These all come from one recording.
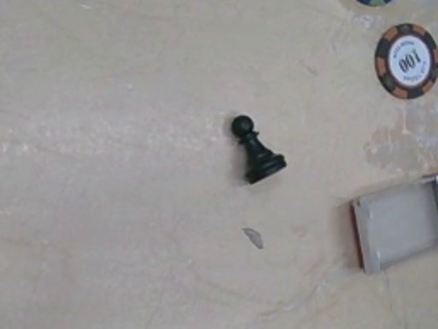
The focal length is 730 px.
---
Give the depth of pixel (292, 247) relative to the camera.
0.381 meters
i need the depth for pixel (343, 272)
0.393 meters
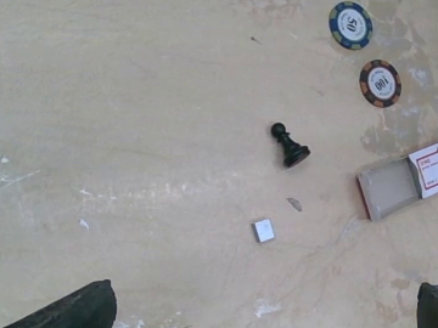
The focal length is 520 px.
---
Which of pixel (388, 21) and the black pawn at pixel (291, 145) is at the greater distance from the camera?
pixel (388, 21)
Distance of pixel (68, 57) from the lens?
0.352 meters
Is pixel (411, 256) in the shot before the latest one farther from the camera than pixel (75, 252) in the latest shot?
yes
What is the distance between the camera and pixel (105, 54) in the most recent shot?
0.359 meters
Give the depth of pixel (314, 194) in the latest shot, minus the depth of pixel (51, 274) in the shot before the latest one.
0.061 meters
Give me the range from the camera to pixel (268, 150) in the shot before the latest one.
0.363 meters
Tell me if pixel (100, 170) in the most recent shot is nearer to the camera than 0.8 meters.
yes
